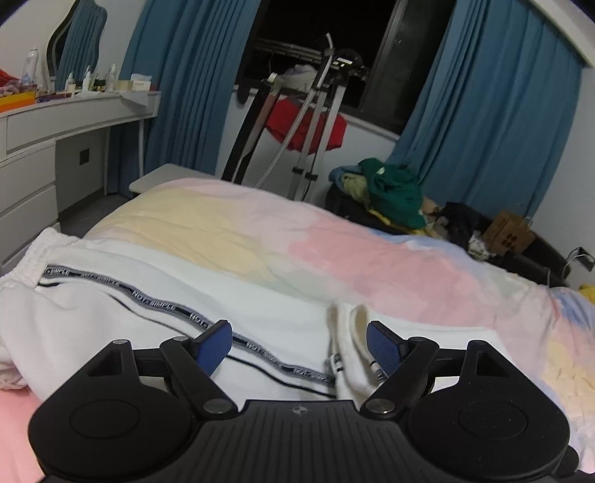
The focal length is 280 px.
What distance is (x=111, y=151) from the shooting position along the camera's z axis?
5.085 feet

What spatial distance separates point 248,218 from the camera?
483mm

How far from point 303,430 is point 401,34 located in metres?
2.068

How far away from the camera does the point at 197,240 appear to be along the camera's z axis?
394mm

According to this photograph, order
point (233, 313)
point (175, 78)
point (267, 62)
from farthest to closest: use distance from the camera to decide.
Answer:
1. point (267, 62)
2. point (175, 78)
3. point (233, 313)

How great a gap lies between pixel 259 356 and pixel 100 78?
1.863m

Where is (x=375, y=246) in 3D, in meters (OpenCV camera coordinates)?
(0.157, -0.025, 0.560)

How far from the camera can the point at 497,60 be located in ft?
3.600

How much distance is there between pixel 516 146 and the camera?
1.390m

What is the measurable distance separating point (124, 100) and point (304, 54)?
1.280 meters

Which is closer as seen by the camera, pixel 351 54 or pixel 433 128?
pixel 351 54

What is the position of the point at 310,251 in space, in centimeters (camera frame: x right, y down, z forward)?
(2.0, -1.3, 47.7)

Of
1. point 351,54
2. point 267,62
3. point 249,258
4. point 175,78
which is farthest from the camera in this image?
point 267,62

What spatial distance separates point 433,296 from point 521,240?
1654mm

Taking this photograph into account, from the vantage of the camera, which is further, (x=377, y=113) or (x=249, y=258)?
(x=377, y=113)

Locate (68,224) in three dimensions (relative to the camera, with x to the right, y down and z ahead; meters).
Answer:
(-1.463, -0.217, 1.309)

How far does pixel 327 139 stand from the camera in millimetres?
1083

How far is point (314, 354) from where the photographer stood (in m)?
0.273

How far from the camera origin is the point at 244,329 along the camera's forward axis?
0.269m

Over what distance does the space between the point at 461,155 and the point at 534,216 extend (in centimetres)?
91.7

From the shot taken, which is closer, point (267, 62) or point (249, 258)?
point (249, 258)

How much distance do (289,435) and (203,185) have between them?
539 mm

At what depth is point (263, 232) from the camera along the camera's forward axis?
1.544ft
